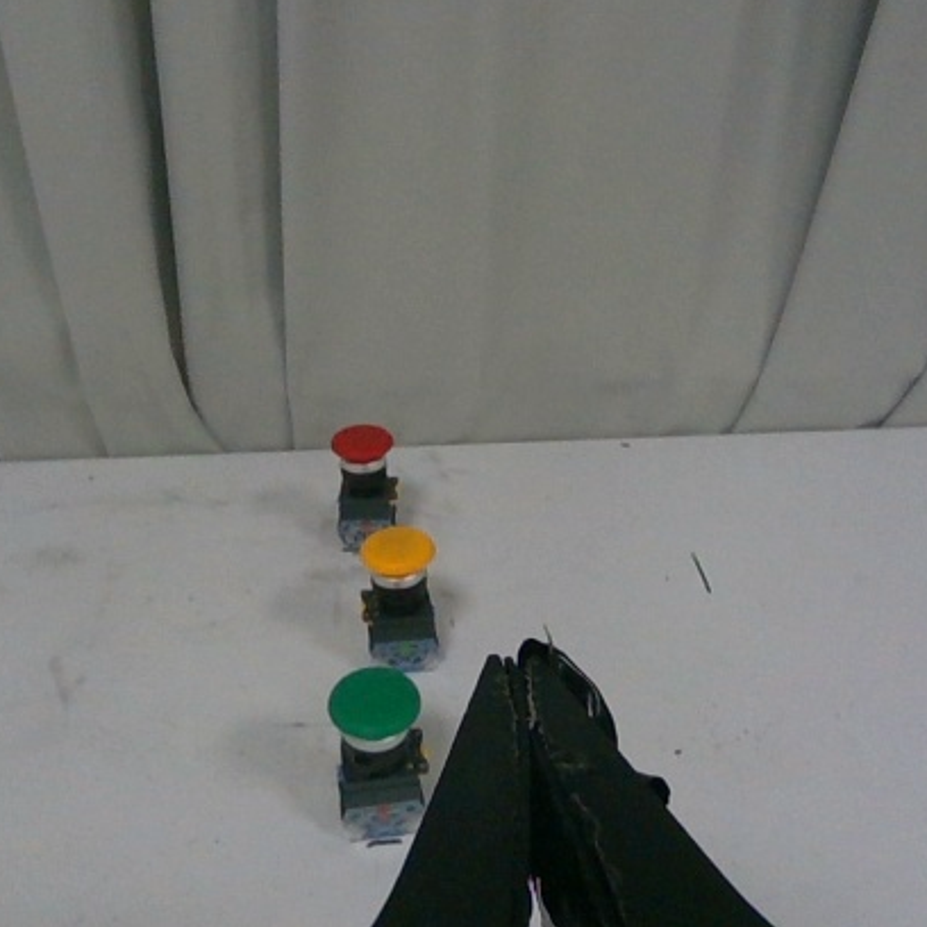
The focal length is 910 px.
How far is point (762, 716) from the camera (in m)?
0.458
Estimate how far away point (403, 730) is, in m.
0.362
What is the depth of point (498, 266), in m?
0.592
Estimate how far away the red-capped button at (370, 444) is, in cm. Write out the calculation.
Physical span ≈ 3.6 cm
Opposite edges: (332, 444), (391, 444)
Apparent span = 391 - 332 = 59 px
Depth = focal length · physical span / apparent span = 910 · 3.6 / 59 = 55.5 cm
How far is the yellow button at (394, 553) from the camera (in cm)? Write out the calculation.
Physical span ≈ 3.7 cm
Opposite edges: (365, 563), (431, 541)
Apparent span = √((431 - 365)² + (563 - 541)²) = 70 px
Depth = focal length · physical span / apparent span = 910 · 3.7 / 70 = 48.1 cm
